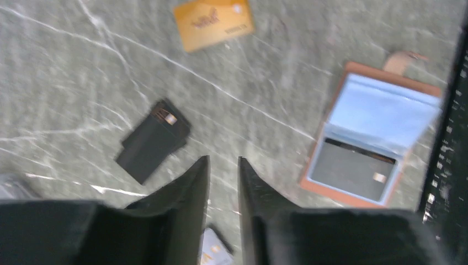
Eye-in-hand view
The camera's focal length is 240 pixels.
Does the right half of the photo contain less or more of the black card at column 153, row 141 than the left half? less
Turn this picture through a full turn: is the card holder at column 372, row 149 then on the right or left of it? right
